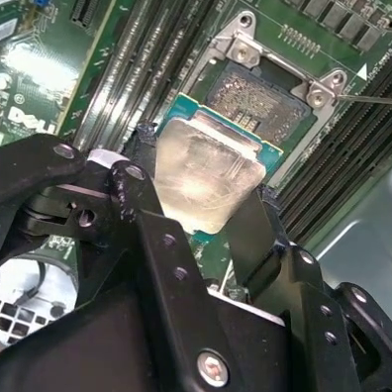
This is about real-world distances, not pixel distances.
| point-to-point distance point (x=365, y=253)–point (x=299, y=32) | 125 mm |
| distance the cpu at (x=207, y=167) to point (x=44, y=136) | 62 mm |
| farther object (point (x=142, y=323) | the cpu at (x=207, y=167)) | the cpu at (x=207, y=167) |
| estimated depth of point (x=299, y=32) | 189 mm |
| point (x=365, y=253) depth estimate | 226 mm |
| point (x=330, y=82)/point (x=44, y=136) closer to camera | point (x=44, y=136) |
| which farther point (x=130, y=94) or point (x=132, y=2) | point (x=130, y=94) |
